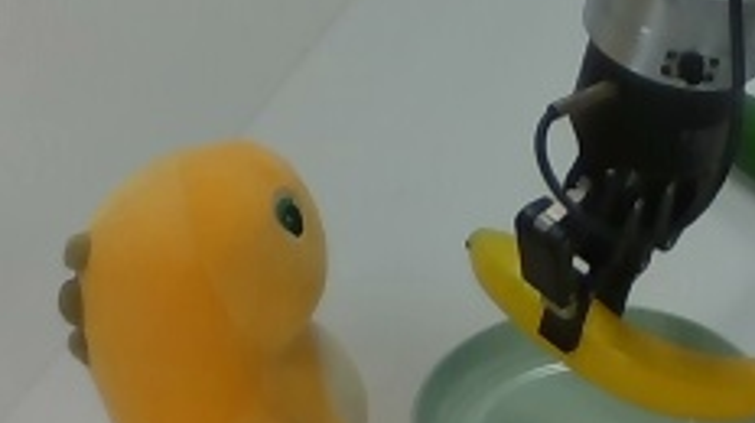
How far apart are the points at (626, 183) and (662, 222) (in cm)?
5.0
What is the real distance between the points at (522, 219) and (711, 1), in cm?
14.5
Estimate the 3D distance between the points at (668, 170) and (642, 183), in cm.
3.9
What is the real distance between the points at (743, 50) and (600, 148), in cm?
8.5
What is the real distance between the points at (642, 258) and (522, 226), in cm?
9.6
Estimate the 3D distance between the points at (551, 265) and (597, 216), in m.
0.032
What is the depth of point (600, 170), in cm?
92.3
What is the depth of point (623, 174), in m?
0.932
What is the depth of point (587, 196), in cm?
92.8
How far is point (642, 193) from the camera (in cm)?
94.6
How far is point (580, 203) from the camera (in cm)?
93.3
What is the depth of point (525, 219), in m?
0.929
